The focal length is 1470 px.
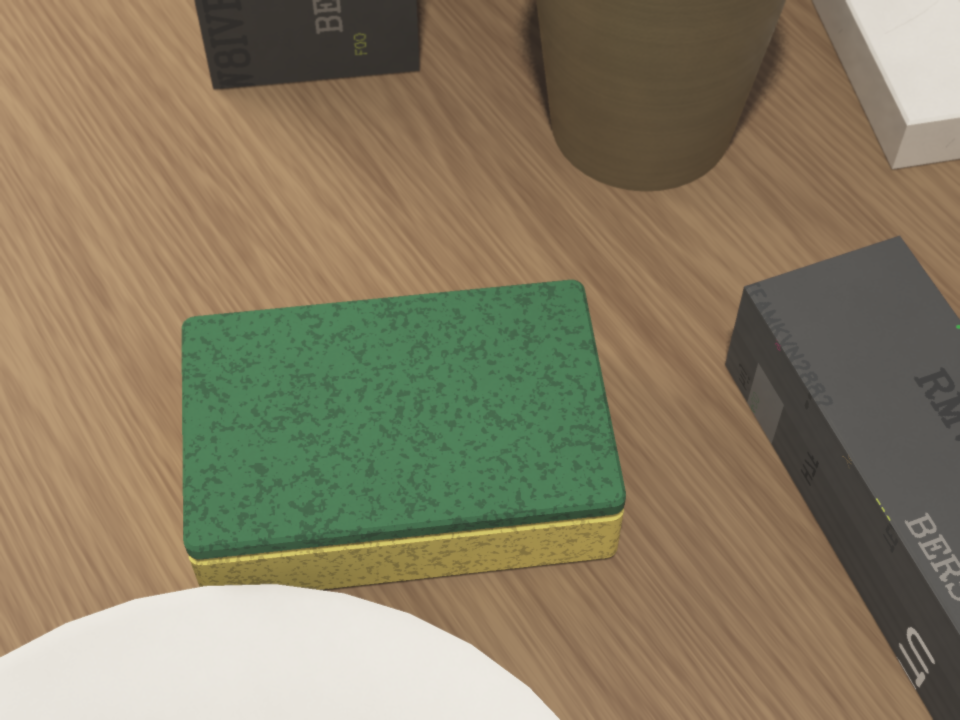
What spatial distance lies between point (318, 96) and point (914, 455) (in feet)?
0.73

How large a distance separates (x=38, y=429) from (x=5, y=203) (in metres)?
0.08

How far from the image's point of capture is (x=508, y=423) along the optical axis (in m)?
0.36

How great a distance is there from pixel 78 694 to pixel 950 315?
23.2 centimetres

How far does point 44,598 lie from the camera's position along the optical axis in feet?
1.21

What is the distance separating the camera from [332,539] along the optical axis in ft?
1.14

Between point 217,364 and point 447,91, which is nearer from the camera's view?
point 217,364

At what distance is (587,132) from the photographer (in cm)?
42.9

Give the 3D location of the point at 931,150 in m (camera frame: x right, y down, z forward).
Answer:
(0.137, -0.064, 0.445)

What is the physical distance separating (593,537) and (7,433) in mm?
161

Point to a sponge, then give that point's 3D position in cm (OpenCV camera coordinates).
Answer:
[397, 439], at (-2.0, 2.0, 36.1)

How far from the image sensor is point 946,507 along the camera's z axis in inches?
13.43

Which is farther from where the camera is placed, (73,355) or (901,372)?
(73,355)

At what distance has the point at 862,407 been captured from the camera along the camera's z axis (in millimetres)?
357

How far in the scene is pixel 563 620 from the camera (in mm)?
366

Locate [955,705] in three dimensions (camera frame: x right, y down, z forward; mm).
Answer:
(109, 79, 337)

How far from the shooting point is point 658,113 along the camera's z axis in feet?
1.35

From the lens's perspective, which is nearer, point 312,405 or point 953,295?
point 312,405
